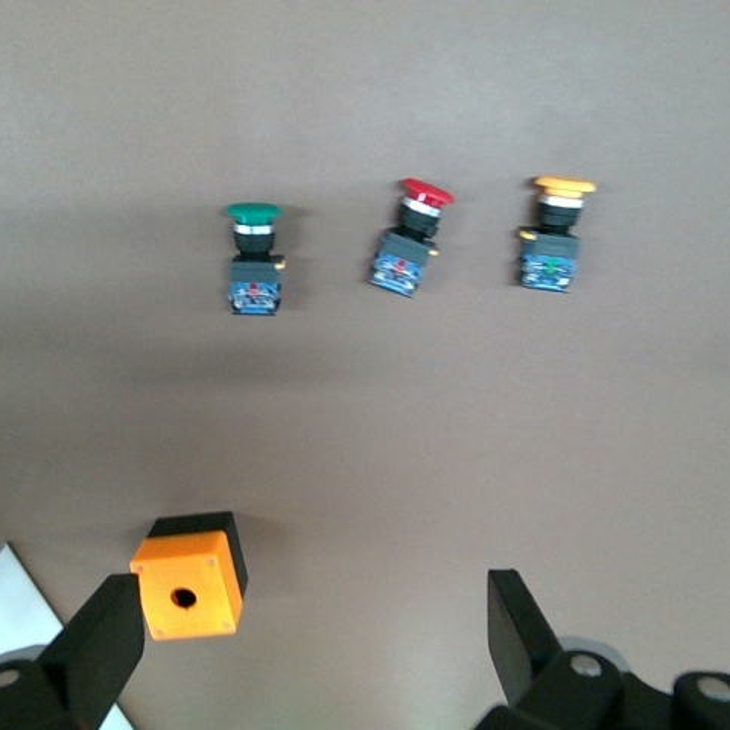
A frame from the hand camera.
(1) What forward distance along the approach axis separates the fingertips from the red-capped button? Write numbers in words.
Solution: Two hundred fifty-three millimetres.
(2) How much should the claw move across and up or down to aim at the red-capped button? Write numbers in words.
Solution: Right by sixty-three millimetres, up by one hundred forty-nine millimetres.
